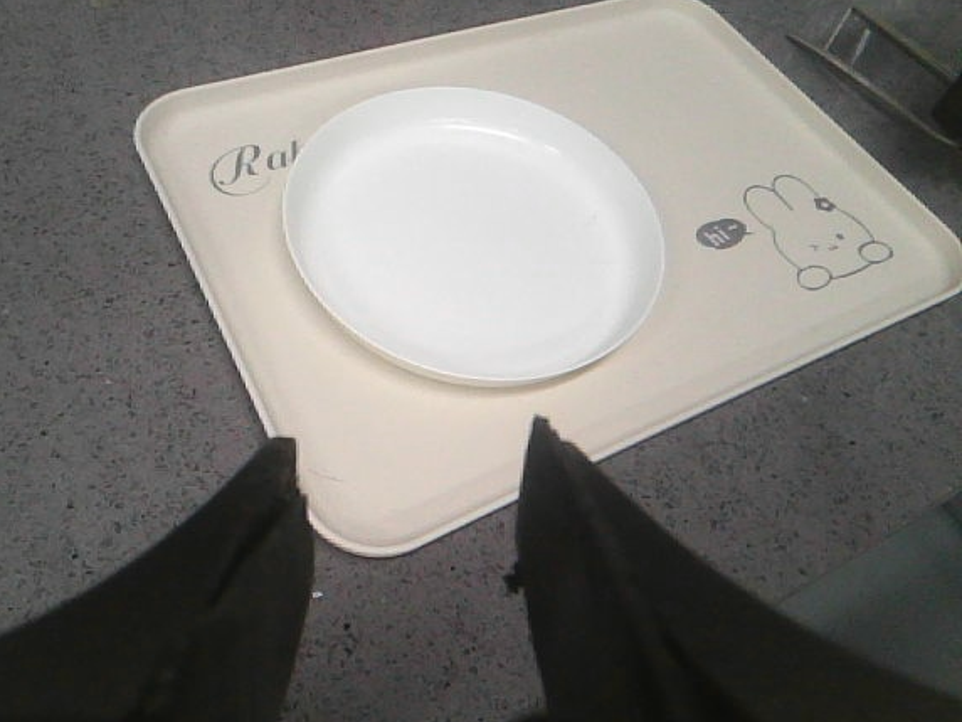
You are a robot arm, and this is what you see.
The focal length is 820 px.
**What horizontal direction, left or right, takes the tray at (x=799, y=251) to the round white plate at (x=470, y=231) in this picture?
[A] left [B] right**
A

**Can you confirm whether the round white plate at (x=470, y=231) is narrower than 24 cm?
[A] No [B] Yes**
B

